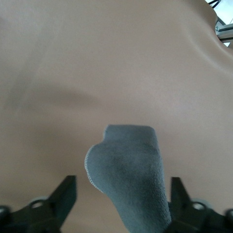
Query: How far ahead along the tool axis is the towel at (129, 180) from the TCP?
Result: 2.5 cm
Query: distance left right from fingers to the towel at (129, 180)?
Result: 0.4 cm right
